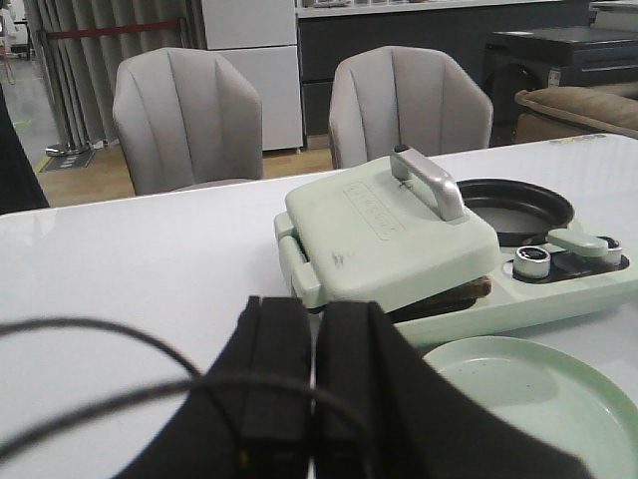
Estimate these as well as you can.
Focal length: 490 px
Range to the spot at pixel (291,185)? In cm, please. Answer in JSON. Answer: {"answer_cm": 91.3}
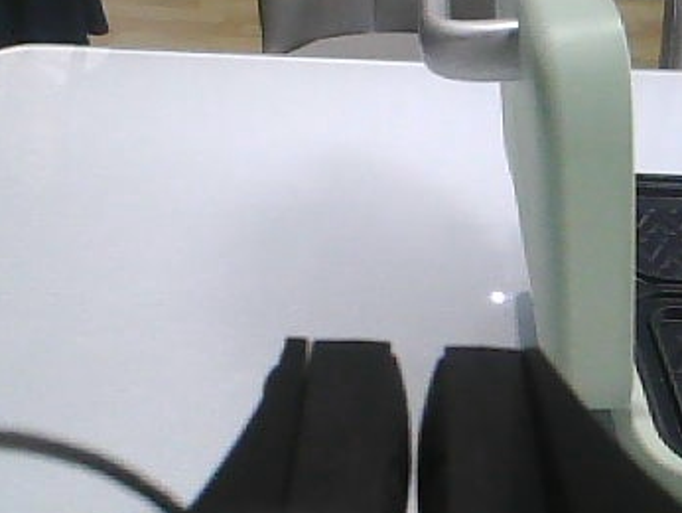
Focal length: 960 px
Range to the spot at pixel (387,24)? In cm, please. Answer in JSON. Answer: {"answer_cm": 174.5}
